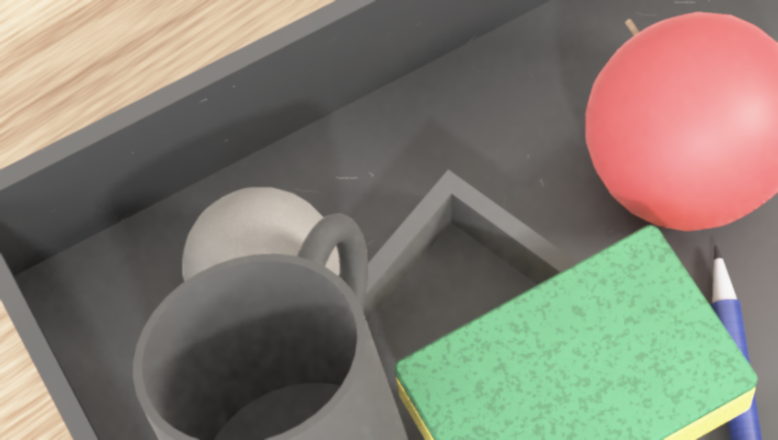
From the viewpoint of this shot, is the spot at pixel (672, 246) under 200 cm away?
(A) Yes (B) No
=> A
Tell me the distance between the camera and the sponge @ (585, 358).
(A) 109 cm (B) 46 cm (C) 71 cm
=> C
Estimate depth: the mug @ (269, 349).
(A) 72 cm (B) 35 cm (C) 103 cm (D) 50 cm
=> A
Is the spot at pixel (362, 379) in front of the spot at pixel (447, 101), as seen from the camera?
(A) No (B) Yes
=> B
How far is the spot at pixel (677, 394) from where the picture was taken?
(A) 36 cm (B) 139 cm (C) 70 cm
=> C
